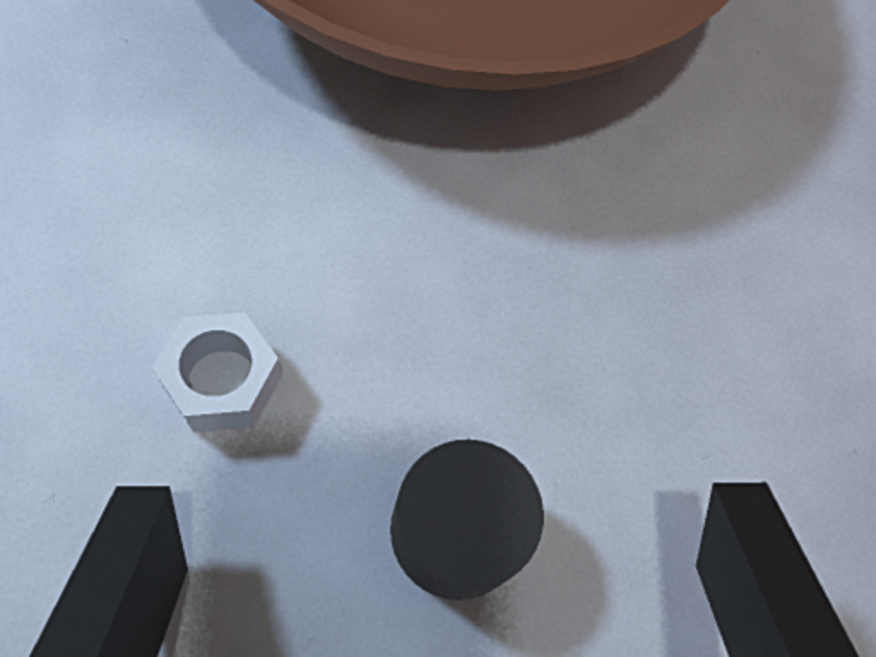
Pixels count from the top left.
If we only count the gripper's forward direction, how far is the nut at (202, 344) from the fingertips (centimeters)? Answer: Around 3.1cm
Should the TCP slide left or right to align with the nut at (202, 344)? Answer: Left
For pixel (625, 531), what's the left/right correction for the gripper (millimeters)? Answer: 35mm right
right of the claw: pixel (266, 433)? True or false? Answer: False
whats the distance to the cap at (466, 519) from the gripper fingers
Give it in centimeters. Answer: Around 0.4cm
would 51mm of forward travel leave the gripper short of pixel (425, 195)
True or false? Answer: True
